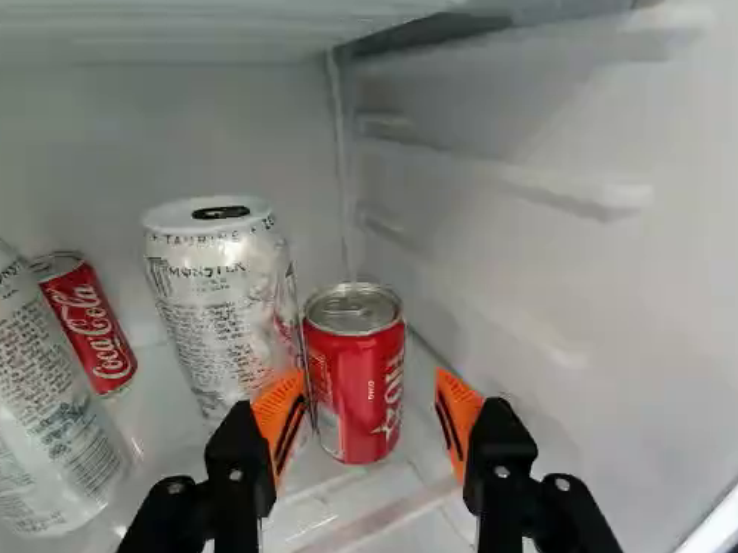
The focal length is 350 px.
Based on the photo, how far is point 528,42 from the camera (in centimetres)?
18.5

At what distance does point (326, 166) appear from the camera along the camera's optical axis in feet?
1.202

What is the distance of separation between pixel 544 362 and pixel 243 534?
0.178 meters

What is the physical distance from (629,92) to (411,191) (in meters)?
0.161

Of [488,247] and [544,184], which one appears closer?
[544,184]

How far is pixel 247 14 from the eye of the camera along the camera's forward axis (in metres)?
0.144

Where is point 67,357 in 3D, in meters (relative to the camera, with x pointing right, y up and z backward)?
(-0.148, -0.039, -0.168)

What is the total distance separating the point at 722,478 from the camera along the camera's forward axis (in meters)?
0.132

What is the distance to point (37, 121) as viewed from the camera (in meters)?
0.257

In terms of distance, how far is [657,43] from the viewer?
5.39 inches

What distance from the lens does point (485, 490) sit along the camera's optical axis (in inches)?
4.28

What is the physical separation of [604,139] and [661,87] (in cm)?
2.5

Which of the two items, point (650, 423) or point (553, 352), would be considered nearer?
point (650, 423)

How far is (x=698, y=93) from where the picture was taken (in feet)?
0.418

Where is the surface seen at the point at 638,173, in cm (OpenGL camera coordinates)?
(10.9, 4.1, -14.8)

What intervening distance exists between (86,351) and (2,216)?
116 mm

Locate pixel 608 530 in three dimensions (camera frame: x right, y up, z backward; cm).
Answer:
(7.1, -7.4, -9.3)

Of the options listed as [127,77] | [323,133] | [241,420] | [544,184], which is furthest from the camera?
[323,133]

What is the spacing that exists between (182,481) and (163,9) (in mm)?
161

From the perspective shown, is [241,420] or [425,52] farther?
[425,52]

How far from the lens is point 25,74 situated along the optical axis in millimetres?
248

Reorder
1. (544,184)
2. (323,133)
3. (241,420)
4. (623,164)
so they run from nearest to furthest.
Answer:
(241,420)
(623,164)
(544,184)
(323,133)

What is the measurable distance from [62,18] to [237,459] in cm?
16.1
